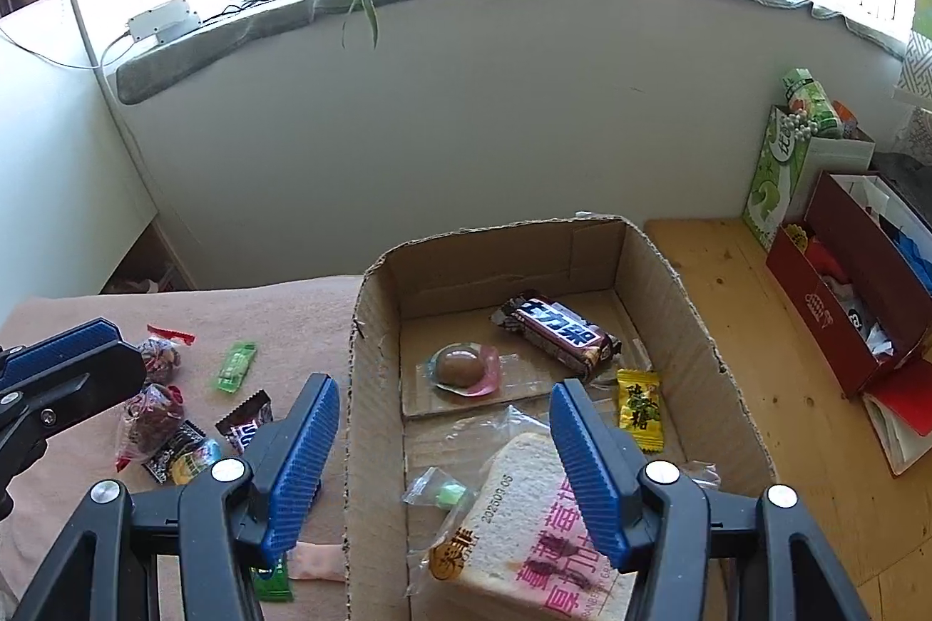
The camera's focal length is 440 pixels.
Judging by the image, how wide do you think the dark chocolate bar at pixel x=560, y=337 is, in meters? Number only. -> 0.030
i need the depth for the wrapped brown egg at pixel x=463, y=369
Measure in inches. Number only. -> 9.7
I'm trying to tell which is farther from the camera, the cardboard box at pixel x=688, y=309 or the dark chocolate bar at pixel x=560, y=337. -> dark chocolate bar
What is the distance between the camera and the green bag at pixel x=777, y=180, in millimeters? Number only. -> 574
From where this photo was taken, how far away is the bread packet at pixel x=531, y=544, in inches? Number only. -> 5.9
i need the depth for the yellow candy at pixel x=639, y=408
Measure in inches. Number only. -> 8.5
